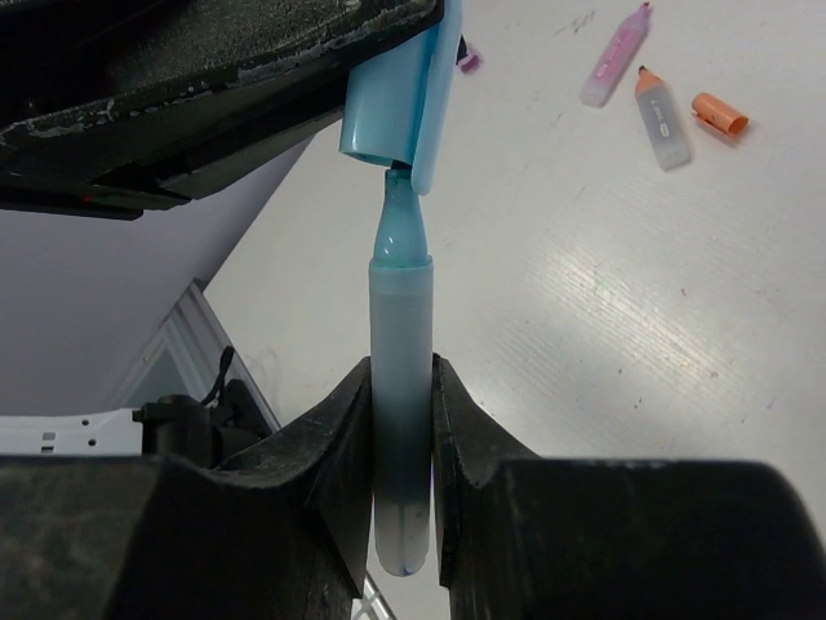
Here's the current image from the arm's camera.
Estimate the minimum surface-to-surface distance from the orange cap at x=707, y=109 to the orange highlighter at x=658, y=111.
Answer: Roughly 1.1cm
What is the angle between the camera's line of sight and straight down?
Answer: Roughly 37°
